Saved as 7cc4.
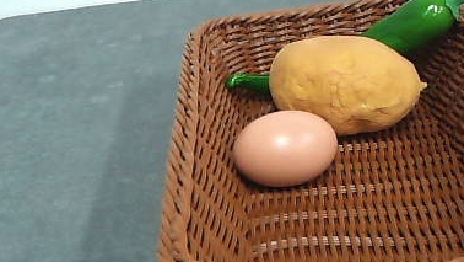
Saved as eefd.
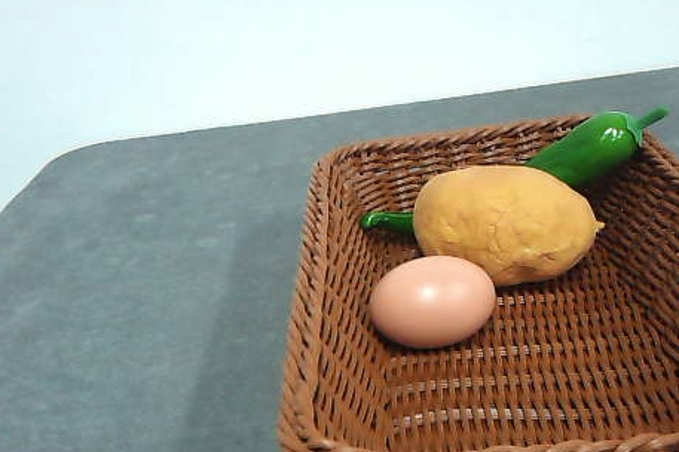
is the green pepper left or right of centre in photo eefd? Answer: right
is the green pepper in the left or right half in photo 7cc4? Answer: right
